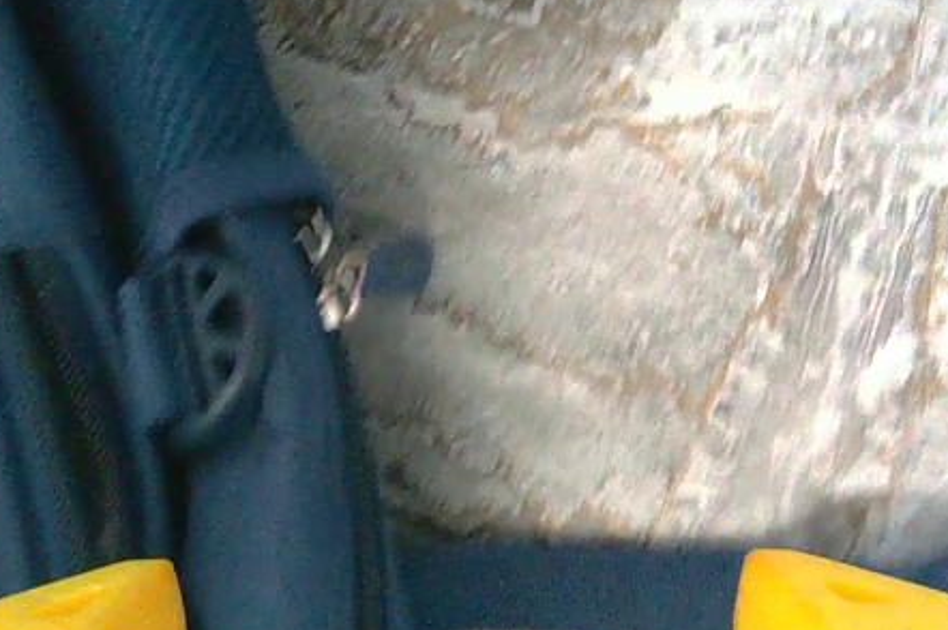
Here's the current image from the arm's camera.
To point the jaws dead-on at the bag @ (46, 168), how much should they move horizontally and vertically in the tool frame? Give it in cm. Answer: left by 7.5, up by 2.5
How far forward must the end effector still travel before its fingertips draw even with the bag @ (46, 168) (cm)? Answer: 7.6
